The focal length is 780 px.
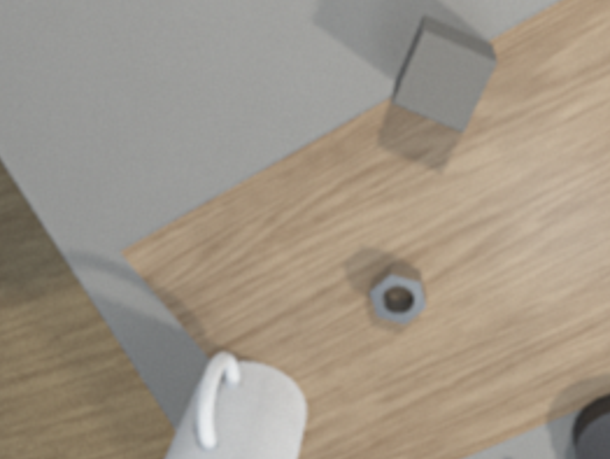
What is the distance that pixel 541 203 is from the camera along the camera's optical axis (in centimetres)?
46.1

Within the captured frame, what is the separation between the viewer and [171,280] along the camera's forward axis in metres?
0.524

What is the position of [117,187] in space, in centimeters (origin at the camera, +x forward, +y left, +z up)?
(50.0, 11.4, 2.6)

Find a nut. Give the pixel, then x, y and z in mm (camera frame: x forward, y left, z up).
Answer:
(394,306), at (498, -58, -49)

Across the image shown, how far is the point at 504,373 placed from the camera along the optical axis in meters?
0.519

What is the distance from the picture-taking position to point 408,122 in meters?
0.452

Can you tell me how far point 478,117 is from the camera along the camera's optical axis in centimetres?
44.4

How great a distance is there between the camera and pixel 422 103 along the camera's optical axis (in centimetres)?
40.3

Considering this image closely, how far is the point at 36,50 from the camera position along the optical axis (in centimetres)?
46.9

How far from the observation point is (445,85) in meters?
0.397

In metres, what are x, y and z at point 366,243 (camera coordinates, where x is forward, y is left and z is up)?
(0.491, -0.039, -0.009)

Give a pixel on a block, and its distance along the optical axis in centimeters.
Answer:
[443, 73], 39.4 centimeters

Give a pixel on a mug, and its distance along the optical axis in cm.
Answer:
(233, 448), 46.9 cm
